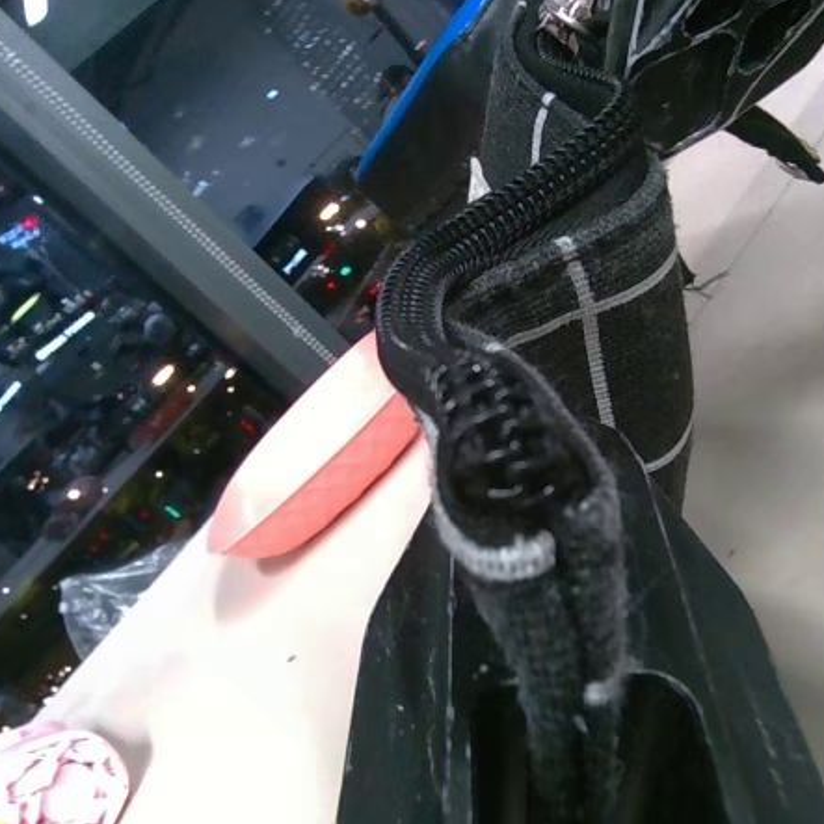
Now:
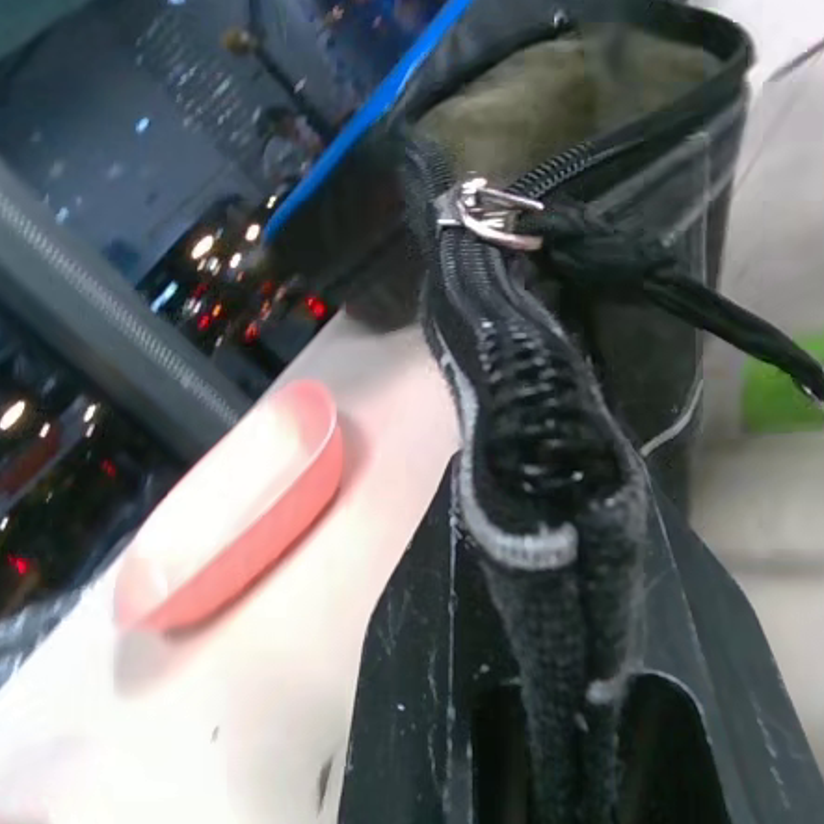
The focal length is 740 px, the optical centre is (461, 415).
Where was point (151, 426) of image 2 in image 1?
[270, 379]
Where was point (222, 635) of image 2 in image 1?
[306, 567]
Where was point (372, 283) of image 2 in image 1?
hidden
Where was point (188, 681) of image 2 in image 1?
[273, 610]
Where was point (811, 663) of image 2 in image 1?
out of view
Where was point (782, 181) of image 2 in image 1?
out of view
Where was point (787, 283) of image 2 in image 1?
out of view
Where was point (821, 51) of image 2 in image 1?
out of view
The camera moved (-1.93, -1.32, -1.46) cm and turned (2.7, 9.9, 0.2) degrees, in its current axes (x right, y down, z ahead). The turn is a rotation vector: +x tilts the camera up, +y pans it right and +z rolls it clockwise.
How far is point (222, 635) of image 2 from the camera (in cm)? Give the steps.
Match in image 1: (306, 567)
Lens distortion: small
Without the rotation = (306, 567) rotated by (-2.7, -9.9, -0.2) degrees = (164, 614)
Parallax in x = 164 - 222 = -58 px
Pixels from centre = 164 - 461 = -297 px
Depth = (focal length * move right - pixels from centre * move ahead) / parallax = (740 * (-1.93) - (-297) * (-1.46)) / (-58) = (-1428.2 - 433.62) / (-58) = -1861.82 / (-58) = 32.1 cm
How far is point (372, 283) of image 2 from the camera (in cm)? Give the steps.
Match in image 1: hidden, so can't triangulate
Estimated depth ≈ 45.5 cm
